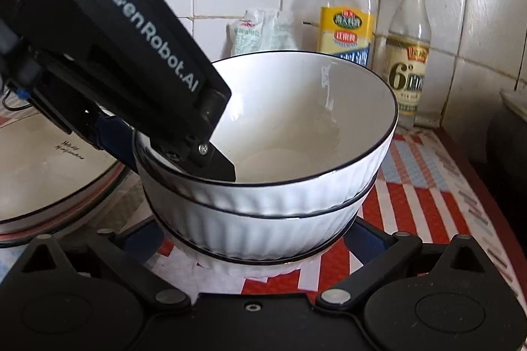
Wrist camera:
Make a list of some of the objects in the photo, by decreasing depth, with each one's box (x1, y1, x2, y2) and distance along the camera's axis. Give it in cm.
- white plastic bag: [230, 9, 301, 56]; 40.2 cm
- stacked plate: [134, 51, 398, 277]; 16.3 cm

